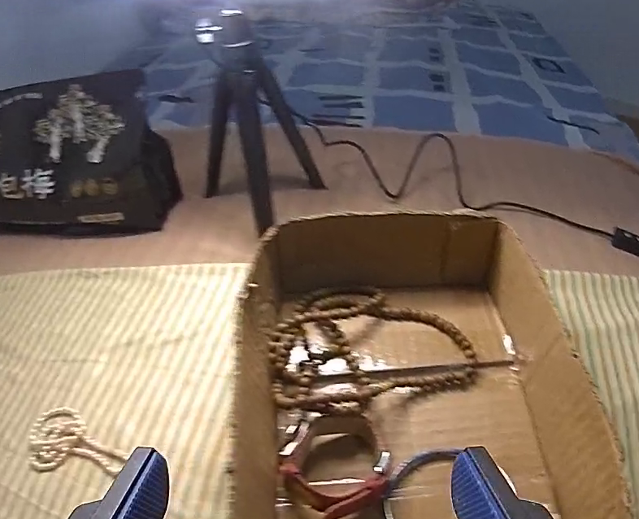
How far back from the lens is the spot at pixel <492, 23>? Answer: 114.3 centimetres.
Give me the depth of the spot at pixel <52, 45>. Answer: 82.9 centimetres.
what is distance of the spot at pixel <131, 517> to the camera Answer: 8.3 centimetres.
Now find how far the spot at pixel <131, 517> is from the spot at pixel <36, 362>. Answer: 30.8 centimetres.
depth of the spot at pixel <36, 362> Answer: 33.2 centimetres.
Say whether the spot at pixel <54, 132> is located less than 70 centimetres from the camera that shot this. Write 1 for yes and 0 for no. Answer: 1
